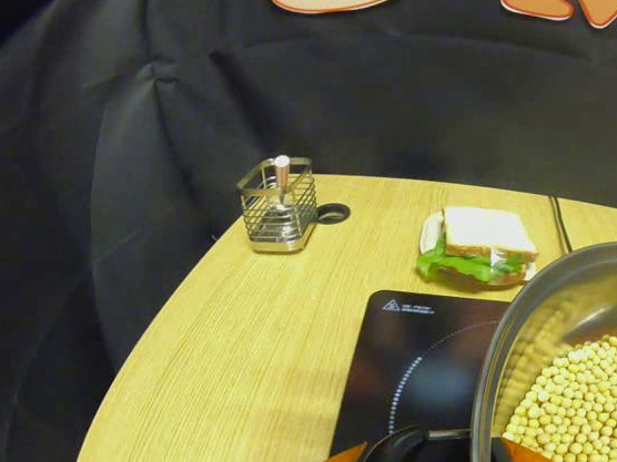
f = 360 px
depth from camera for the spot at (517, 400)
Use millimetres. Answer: 138 mm
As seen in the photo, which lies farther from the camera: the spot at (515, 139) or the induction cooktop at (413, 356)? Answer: The spot at (515, 139)
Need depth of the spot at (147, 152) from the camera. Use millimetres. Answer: 663 mm
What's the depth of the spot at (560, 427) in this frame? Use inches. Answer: 4.6 in
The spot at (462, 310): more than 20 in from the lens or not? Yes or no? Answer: No
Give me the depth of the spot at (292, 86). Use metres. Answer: 0.626 m
